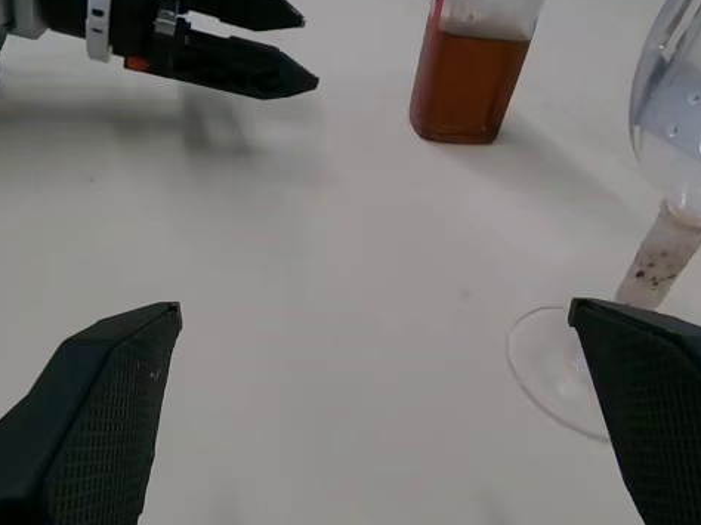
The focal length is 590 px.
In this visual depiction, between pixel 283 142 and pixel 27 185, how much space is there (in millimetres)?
137

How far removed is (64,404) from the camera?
64 millimetres

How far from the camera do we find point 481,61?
0.34 m

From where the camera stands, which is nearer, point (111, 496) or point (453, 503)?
point (111, 496)

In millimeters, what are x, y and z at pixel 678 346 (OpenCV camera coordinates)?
(42, 11, 77)

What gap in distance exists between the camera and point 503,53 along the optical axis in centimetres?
33.4

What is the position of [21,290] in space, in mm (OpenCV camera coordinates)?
(-132, 11, 226)

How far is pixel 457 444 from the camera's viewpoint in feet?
0.66

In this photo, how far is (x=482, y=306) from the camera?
25.4 centimetres

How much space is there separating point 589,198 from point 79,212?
0.884 feet

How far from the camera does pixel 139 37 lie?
11.56 inches

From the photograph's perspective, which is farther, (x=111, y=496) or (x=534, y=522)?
(x=534, y=522)

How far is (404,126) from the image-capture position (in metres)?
0.38

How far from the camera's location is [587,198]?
1.103 ft

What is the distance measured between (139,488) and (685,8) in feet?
0.56

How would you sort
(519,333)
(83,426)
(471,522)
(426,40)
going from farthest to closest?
1. (426,40)
2. (519,333)
3. (471,522)
4. (83,426)

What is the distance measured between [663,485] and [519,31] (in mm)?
297

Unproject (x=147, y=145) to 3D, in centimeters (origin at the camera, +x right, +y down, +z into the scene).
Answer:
(-11.1, -6.4, 31.5)

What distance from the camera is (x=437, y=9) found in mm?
319

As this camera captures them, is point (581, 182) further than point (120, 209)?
Yes

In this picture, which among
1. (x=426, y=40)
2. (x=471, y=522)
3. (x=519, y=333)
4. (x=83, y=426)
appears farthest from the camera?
(x=426, y=40)

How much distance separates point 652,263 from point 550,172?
168 millimetres

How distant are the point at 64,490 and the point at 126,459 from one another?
0.02m
